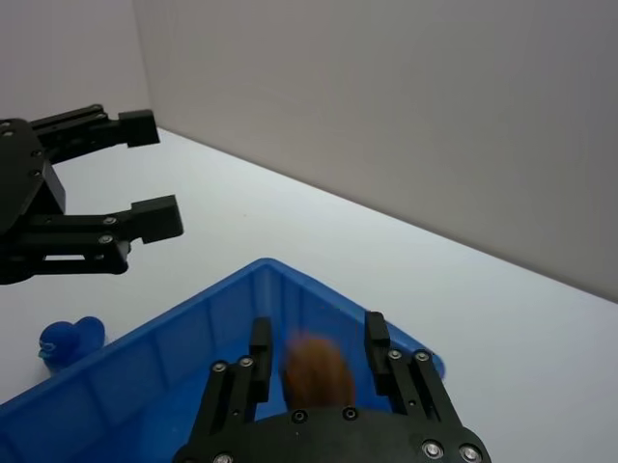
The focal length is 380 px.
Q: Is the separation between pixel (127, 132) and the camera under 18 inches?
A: Yes.
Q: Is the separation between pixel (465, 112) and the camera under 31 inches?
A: Yes.
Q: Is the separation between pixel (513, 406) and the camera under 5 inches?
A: No.
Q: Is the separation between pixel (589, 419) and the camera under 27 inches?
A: Yes.
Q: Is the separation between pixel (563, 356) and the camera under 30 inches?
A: Yes.
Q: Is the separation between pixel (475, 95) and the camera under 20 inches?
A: Yes.
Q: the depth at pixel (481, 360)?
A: Approx. 13.4 inches.
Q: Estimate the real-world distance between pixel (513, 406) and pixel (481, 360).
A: Approx. 1.8 inches.
